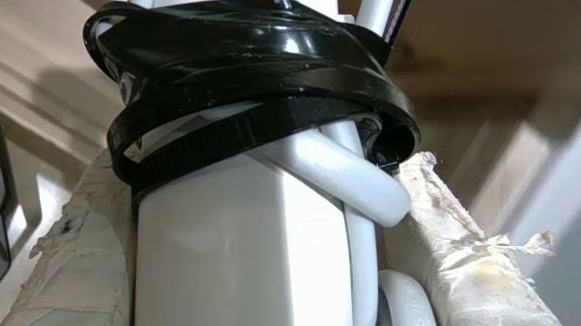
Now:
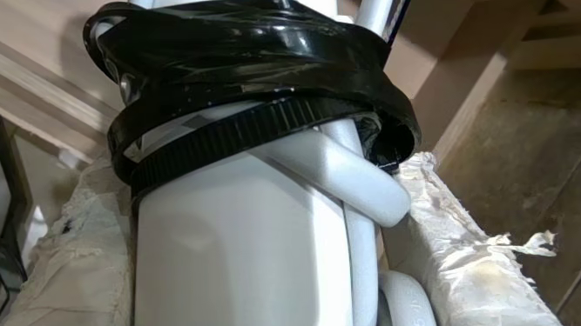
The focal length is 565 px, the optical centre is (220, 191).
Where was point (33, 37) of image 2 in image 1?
[30, 60]
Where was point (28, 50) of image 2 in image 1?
[27, 72]
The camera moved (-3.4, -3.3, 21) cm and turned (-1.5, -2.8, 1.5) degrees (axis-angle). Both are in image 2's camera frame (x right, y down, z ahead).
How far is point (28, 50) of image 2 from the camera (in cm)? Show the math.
Same point in image 1: (27, 72)
Lens distortion: small
Corrected for the turn = (27, 72) rotated by (1.5, 2.8, -1.5) degrees = (53, 63)
Disparity in x = 53 − 28 = 25 px
Pixels from centre = 53 − 220 = -167 px
Depth = (focal length × move right − pixels from centre × move ahead) ÷ disparity = (565 × (-3.4) − (-167) × 21) ÷ 25 = (-1921 − (-3507)) ÷ 25 = 1586 ÷ 25 = 63.4 cm
